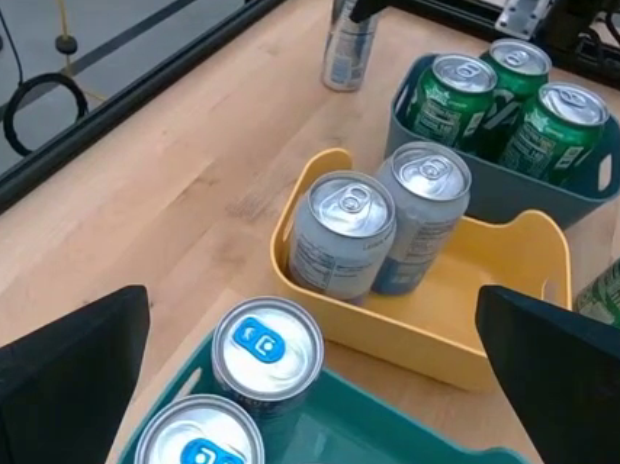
camera range to pixel (x=160, y=87): 52.4 centimetres
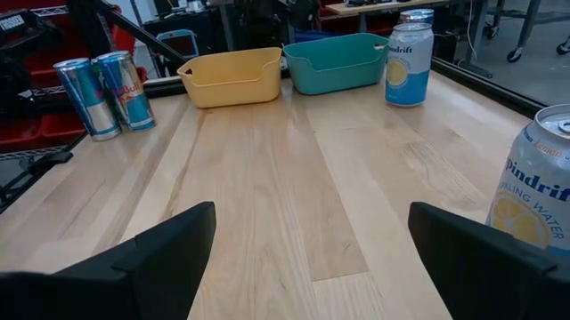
camera range to pixel (x=371, y=132): 42.8 centimetres
